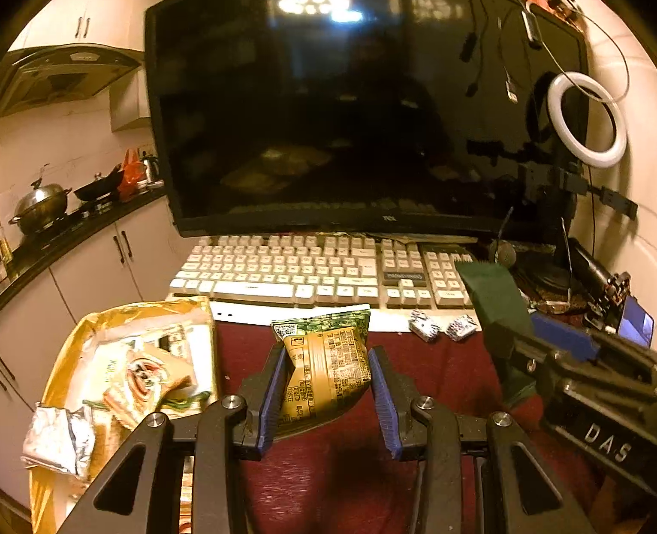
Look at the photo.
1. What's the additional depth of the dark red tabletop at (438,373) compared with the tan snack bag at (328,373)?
Approx. 12.3 cm
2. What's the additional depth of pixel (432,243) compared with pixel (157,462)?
Approx. 34.3 cm
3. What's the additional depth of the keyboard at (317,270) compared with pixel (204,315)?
Approx. 5.4 cm
